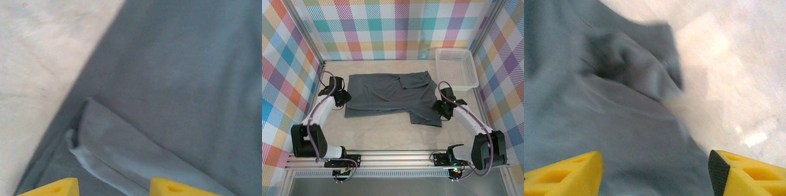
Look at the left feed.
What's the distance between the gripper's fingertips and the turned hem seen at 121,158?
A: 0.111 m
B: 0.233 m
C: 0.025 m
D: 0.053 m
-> A
